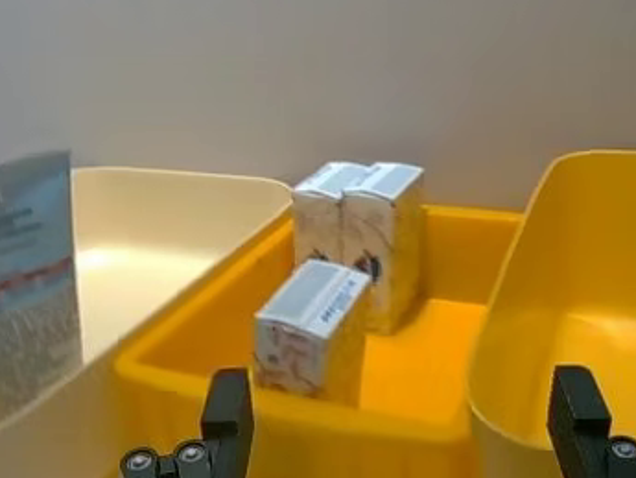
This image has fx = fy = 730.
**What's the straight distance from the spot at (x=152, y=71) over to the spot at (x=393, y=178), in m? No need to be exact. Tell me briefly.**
The Euclidean distance from the spot at (x=152, y=71) to the spot at (x=393, y=178) measures 0.23 metres.

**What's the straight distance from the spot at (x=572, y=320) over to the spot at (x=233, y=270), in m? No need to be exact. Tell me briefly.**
The Euclidean distance from the spot at (x=572, y=320) to the spot at (x=233, y=270) measures 0.23 metres.

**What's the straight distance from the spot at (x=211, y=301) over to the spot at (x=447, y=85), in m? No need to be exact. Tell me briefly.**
The Euclidean distance from the spot at (x=211, y=301) to the spot at (x=447, y=85) measures 0.21 metres.

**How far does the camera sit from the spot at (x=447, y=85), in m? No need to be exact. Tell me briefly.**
The spot at (x=447, y=85) is at a depth of 0.48 metres.

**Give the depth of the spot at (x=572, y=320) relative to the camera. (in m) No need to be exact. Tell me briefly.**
The distance from the camera to the spot at (x=572, y=320) is 0.48 metres.

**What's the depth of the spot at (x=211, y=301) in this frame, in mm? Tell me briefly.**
The estimated depth of the spot at (x=211, y=301) from the camera is 413 millimetres.

